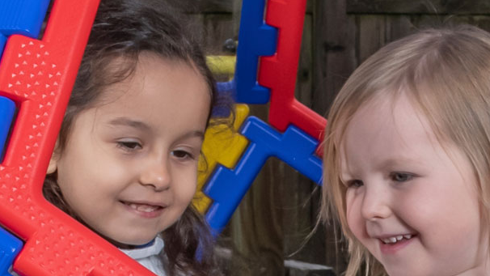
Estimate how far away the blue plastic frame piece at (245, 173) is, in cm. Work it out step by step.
Endpoints: (205, 194), (313, 138)
Physical size ≈ 17.0 cm
Size in pixels = √((313 - 205)² + (194 - 138)²) = 122 px
Focal length ≈ 1080 px
Distance = focal length × physical size / size in pixels = 1080 × 17.0 / 122 = 150.5 cm
